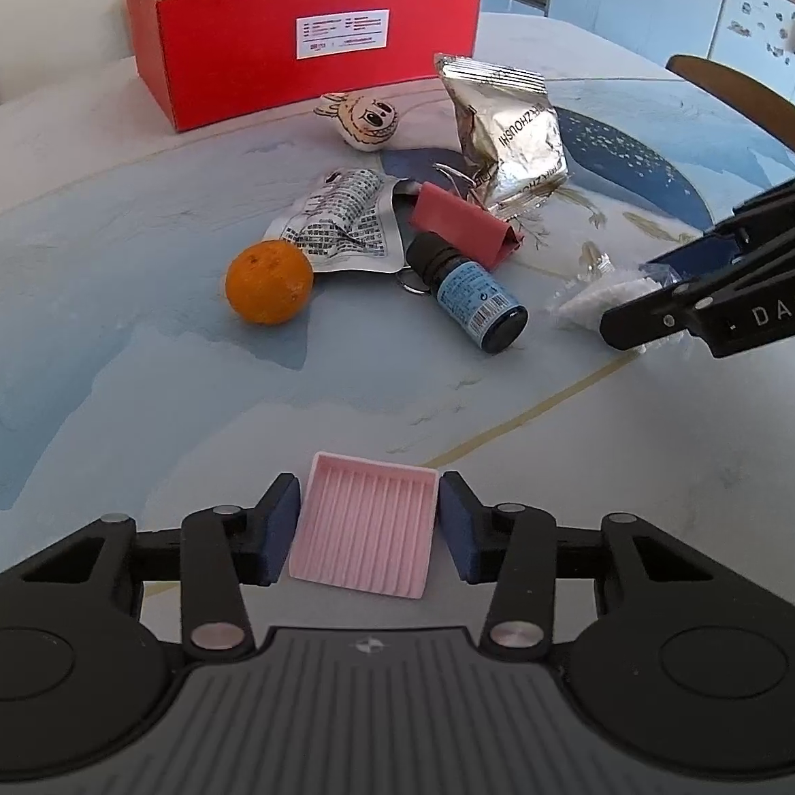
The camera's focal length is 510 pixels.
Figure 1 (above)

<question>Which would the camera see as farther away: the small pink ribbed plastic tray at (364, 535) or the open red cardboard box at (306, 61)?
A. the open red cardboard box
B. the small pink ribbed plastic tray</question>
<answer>A</answer>
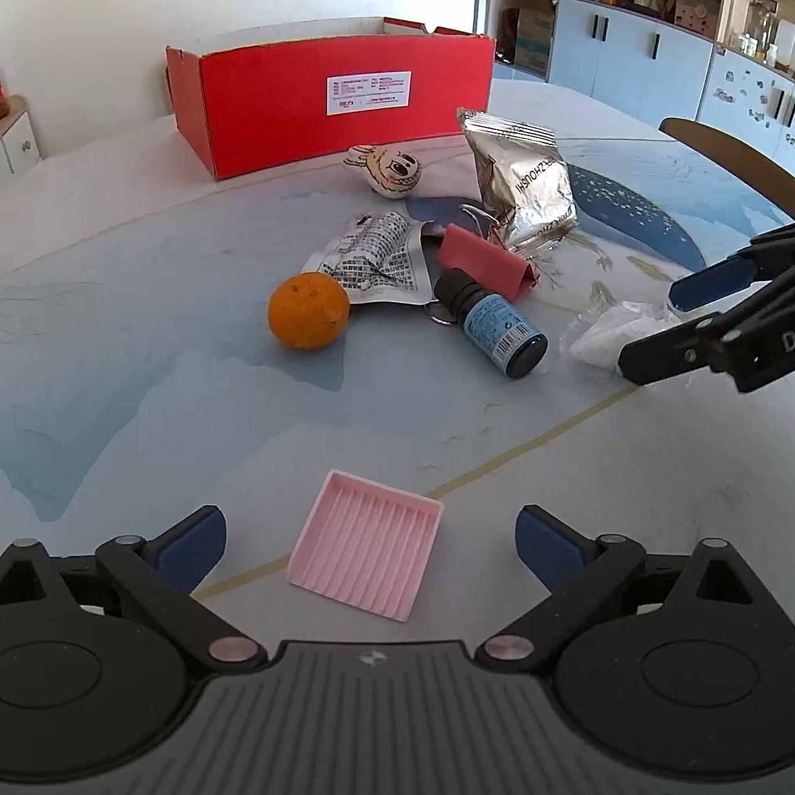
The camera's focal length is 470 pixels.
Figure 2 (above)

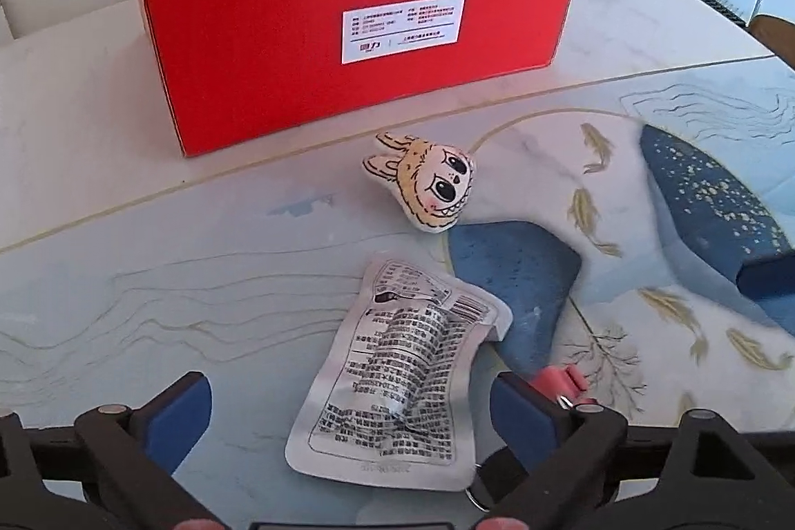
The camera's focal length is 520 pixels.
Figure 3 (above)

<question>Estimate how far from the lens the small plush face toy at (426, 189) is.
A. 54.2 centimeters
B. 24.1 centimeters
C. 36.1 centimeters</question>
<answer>B</answer>
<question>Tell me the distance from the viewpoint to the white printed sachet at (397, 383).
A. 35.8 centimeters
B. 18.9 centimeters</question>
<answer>B</answer>
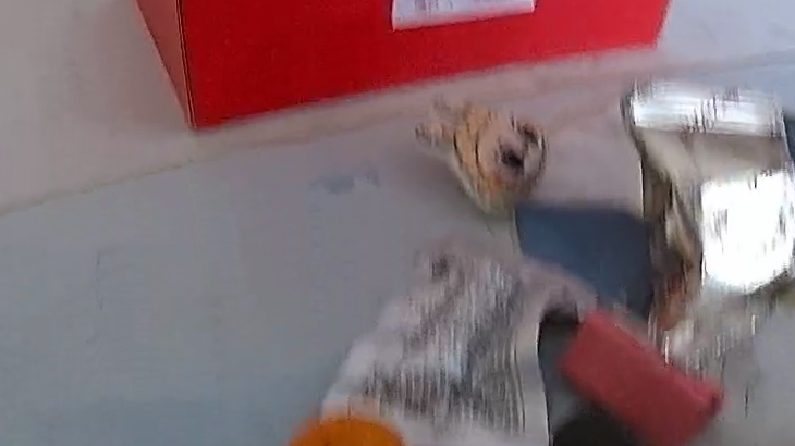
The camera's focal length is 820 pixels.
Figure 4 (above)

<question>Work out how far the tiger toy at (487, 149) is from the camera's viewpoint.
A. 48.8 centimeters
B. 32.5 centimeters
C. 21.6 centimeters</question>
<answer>B</answer>
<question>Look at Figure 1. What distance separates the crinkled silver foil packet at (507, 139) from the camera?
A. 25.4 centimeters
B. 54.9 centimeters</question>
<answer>A</answer>
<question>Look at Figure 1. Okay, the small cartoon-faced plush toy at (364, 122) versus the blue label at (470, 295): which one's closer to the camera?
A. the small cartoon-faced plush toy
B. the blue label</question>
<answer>B</answer>
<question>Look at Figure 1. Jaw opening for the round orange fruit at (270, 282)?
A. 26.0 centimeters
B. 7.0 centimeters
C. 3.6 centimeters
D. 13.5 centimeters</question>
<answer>C</answer>
